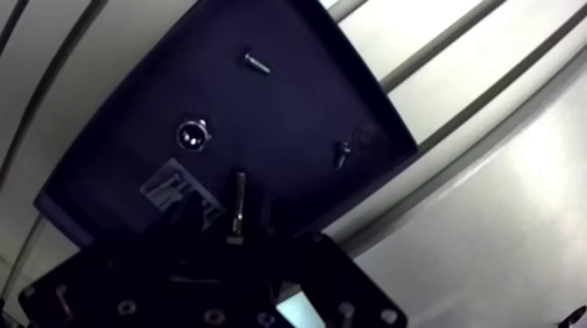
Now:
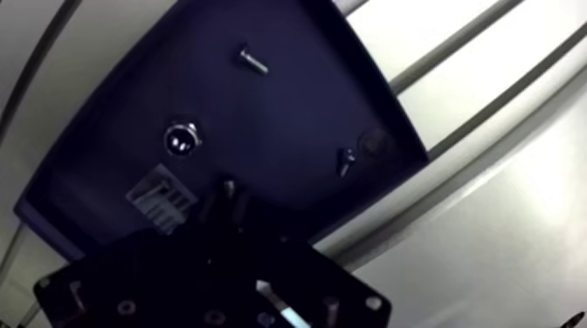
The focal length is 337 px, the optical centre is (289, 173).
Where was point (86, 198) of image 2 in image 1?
[103, 192]
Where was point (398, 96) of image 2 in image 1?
[390, 92]
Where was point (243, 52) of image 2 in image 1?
[247, 55]
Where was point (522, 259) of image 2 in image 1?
[518, 250]
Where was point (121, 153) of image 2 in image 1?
[137, 149]
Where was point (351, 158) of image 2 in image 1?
[347, 150]
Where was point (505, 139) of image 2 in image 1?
[493, 132]
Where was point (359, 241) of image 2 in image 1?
[358, 231]
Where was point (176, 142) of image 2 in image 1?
[187, 137]
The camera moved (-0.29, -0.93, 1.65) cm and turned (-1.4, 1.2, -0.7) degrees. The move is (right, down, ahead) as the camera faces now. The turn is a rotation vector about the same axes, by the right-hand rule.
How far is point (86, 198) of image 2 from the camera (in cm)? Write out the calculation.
In image 1: (103, 192)
Lens distortion: too large to triangulate
Depth by eye ≈ 18.1 cm
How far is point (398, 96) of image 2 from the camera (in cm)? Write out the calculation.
In image 1: (390, 92)
Lens distortion: too large to triangulate
Depth by eye ≈ 16.7 cm
